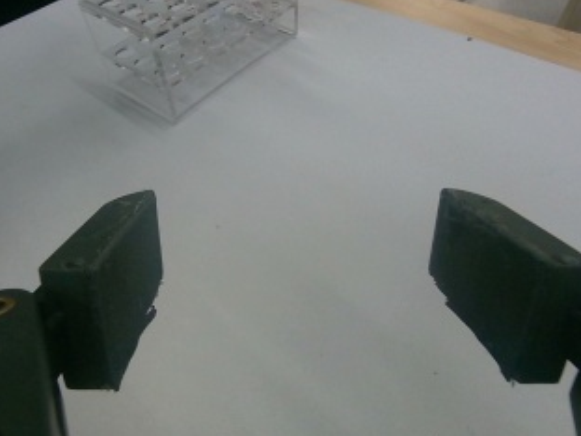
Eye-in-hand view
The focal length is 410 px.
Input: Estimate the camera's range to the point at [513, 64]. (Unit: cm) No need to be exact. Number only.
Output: 34
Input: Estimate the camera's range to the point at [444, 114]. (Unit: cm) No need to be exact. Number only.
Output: 30
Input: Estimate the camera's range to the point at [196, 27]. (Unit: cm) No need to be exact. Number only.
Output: 29
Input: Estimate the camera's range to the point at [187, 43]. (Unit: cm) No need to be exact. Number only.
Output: 29
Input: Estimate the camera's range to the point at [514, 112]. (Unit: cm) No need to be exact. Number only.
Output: 30
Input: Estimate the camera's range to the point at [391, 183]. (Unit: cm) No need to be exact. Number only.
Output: 27
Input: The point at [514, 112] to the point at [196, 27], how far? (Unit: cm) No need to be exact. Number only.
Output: 24
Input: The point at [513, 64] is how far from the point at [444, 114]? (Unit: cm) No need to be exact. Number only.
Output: 9
